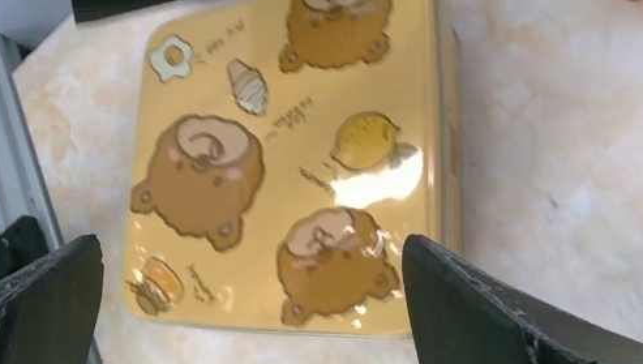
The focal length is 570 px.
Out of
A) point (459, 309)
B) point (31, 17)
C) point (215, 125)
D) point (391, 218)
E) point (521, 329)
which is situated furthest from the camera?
point (31, 17)

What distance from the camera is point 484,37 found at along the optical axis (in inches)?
12.78

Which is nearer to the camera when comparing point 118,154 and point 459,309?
point 459,309

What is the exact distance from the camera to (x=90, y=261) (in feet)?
0.431

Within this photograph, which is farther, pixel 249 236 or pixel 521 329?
pixel 249 236

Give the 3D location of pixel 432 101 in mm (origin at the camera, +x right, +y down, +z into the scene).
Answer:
(49, -36, 259)

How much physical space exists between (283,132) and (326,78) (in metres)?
0.034

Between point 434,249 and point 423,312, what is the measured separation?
1.5 cm

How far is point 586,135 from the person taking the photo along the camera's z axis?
0.293 metres

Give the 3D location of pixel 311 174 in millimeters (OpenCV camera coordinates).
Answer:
(-6, -4, 275)

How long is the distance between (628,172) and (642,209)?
0.018 m

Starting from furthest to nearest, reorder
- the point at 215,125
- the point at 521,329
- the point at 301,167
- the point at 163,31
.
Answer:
the point at 163,31
the point at 215,125
the point at 301,167
the point at 521,329

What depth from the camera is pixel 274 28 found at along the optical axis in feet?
0.988

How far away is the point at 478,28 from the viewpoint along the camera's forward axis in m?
0.327

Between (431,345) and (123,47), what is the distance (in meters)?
0.393

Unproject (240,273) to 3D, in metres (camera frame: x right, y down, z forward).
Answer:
(-0.042, 0.046, 0.286)

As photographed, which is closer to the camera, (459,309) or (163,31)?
(459,309)

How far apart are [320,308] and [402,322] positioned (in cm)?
3.9

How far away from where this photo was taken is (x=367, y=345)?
31.6 centimetres

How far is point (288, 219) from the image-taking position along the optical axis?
280 millimetres

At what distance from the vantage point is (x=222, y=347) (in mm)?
352

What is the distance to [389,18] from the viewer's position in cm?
27.2

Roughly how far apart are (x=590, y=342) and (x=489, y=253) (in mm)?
220
